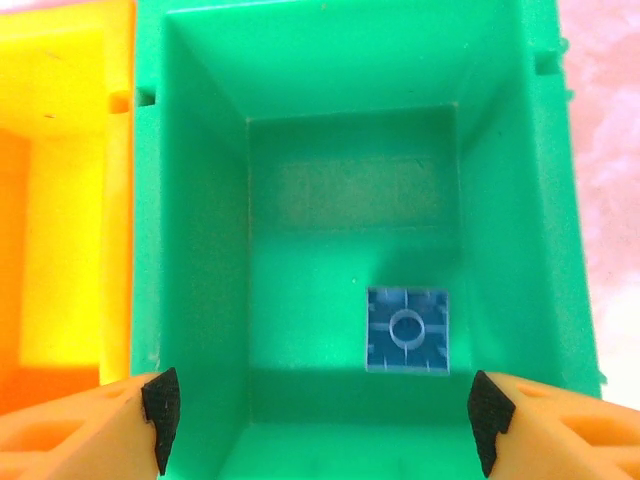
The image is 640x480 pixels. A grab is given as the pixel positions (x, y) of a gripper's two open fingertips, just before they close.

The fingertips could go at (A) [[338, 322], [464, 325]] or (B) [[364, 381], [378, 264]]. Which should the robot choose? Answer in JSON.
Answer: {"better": "B", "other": "blocked"}

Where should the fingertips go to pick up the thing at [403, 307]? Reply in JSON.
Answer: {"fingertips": [[385, 246], [389, 403]]}

